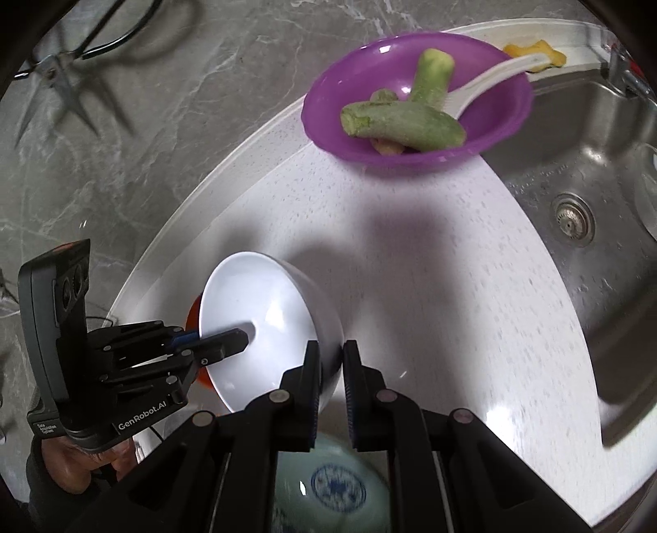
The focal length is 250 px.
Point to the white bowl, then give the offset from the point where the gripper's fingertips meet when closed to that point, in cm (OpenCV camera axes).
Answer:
(263, 311), offset (-4.7, -1.5, 4.4)

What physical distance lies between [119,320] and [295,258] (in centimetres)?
62.6

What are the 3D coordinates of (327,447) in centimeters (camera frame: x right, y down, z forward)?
(0.0, 15.3, 19.4)

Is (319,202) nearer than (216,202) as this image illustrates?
Yes

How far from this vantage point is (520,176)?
6.48 inches

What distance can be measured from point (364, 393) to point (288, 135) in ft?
1.011

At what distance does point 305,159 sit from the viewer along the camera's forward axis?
29.5cm

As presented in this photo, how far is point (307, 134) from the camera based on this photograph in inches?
7.45

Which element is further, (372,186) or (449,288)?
(372,186)

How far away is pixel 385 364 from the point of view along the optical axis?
194 mm

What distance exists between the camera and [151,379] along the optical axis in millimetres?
108

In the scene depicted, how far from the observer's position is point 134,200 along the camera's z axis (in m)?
0.278

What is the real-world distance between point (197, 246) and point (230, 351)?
0.287 meters

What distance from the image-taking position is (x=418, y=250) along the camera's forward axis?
20.1 centimetres

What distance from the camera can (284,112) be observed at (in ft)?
0.833

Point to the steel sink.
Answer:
(583, 172)

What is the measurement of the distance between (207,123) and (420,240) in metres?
0.274

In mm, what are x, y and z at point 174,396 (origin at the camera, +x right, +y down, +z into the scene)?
(-80, 60, 104)

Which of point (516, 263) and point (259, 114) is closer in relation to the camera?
point (516, 263)

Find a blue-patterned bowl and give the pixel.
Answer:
[333, 488]
